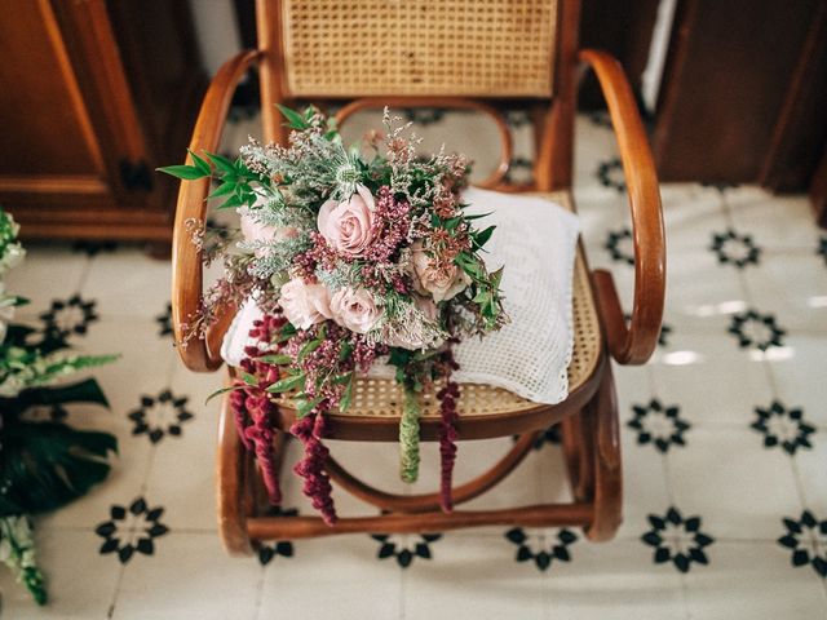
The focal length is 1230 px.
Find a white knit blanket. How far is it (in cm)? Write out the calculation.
Position in the image: (523, 292)
Endpoints: (226, 362), (570, 282)
Size in pixels = √((570 - 226)² + (362 - 282)²) = 353 px
Physical size ≈ 42.7 cm
Distance from the camera = focal length × physical size / size in pixels = 1230 × 42.7 / 353 = 148.8 cm
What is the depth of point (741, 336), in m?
2.013
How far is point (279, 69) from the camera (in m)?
1.660
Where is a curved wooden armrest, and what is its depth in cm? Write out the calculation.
Position in the image: (195, 216)
Endpoints: (185, 363), (224, 63)
Size in pixels = √((224 - 185)² + (363 - 63)²) = 303 px
Physical size ≈ 34.6 cm
Distance from the camera = focal length × physical size / size in pixels = 1230 × 34.6 / 303 = 140.5 cm
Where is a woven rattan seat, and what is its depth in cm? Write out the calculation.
Position in the image: (489, 395)
Endpoints: (282, 406), (595, 318)
Size in pixels = √((595 - 282)² + (406 - 318)²) = 325 px
Physical size ≈ 38.8 cm
Distance from the camera = focal length × physical size / size in pixels = 1230 × 38.8 / 325 = 146.8 cm
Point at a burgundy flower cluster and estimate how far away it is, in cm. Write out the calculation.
Position in the image: (259, 403)
Endpoints: (257, 320), (270, 503)
Size in pixels = √((270 - 257)² + (503 - 320)²) = 183 px
Physical size ≈ 21.7 cm
Distance from the camera = focal length × physical size / size in pixels = 1230 × 21.7 / 183 = 145.9 cm
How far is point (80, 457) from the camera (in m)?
1.816
